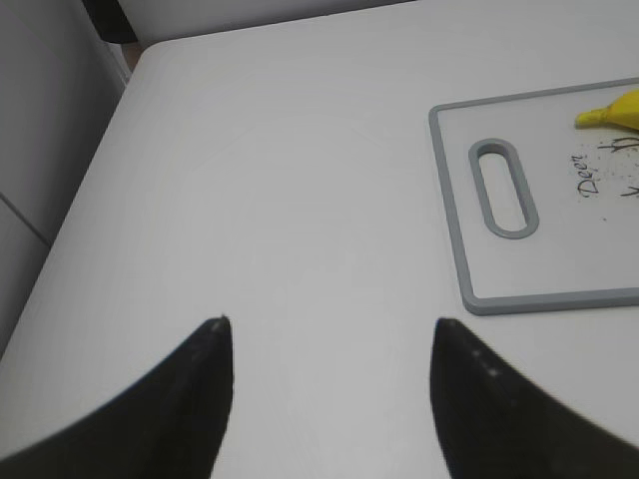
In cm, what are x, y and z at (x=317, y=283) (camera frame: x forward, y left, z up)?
(39.6, 0.5, -4.8)

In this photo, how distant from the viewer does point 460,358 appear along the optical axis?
0.111 m

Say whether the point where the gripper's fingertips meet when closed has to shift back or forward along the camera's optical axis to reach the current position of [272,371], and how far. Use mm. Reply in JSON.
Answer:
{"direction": "forward", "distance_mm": 237}

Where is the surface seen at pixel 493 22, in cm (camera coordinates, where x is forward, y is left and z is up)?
(57.3, -19.8, 23.5)

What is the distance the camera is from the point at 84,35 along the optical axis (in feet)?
2.121

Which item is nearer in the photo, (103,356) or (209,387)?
(209,387)

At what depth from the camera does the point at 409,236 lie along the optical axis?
40.9cm

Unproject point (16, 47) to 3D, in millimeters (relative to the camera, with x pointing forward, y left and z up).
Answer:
(509, 316, 183)

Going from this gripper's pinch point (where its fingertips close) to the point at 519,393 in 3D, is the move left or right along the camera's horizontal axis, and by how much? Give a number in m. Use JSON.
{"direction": "right", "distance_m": 0.032}

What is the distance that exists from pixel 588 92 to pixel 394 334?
0.307 meters

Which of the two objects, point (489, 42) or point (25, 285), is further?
point (489, 42)

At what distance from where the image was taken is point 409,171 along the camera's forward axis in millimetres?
454

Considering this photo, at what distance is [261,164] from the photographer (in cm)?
49.9

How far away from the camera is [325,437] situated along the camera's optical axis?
12.68 inches

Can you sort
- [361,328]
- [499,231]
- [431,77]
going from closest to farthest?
[361,328] < [499,231] < [431,77]

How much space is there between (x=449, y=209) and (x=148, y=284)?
26.9 cm

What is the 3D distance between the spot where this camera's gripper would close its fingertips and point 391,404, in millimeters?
228

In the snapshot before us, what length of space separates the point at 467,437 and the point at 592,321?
0.279 meters

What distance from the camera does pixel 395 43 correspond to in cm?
58.5

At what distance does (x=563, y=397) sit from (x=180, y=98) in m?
0.590

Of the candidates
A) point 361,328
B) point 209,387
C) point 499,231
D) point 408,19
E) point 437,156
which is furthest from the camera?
point 408,19

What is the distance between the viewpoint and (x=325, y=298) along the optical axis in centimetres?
38.6

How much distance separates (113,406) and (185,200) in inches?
16.72

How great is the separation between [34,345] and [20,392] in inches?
1.58

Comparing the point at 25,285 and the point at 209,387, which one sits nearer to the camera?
the point at 209,387

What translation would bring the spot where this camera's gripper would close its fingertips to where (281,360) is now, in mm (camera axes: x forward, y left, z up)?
(241, 33, -68)

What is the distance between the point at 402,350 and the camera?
348mm
